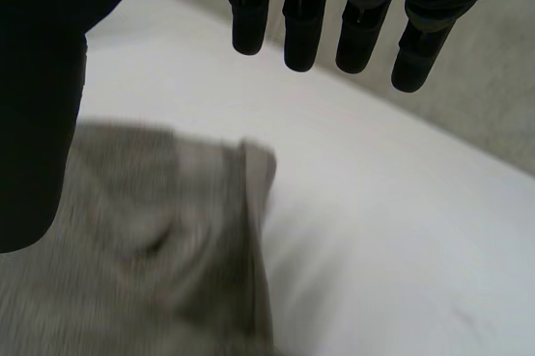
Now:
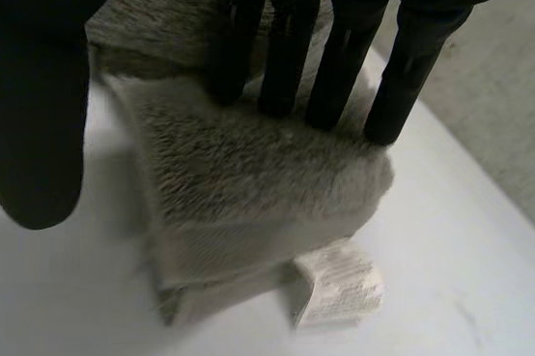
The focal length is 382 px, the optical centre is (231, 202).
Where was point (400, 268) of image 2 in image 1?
[395, 305]
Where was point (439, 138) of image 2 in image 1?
[418, 138]
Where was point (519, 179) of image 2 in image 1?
[506, 143]
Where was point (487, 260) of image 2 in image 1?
[482, 250]
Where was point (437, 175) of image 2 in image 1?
[420, 184]
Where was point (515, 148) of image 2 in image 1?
[491, 118]
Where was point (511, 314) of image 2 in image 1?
[514, 296]
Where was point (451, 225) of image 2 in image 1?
[440, 233]
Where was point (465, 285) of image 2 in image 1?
[462, 289]
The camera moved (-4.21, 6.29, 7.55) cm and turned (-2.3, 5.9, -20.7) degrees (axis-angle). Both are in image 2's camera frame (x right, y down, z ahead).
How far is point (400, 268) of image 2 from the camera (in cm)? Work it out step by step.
In image 1: (395, 305)
Lens distortion: small
Without the rotation = (395, 305) rotated by (2.3, -5.9, 20.7) degrees = (308, 328)
Parallax in x = 308 - 400 = -92 px
Pixels from centre = 308 - 231 = 77 px
Depth = (focal length * move right - pixels from centre * move ahead) / parallax = (382 * (-4.21) - 77 * 7.55) / (-92) = (-1608.22 - 581.35) / (-92) = -2189.57 / (-92) = 23.8 cm
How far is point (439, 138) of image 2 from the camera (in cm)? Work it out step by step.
In image 1: (418, 138)
Lens distortion: small
Without the rotation = (418, 138) rotated by (2.3, -5.9, 20.7) degrees = (385, 186)
Parallax in x = 385 - 439 = -54 px
Pixels from centre = 385 - 231 = 154 px
Depth = (focal length * move right - pixels from centre * move ahead) / parallax = (382 * (-4.21) - 154 * 7.55) / (-54) = (-1608.22 - 1162.7) / (-54) = -2770.92 / (-54) = 51.3 cm
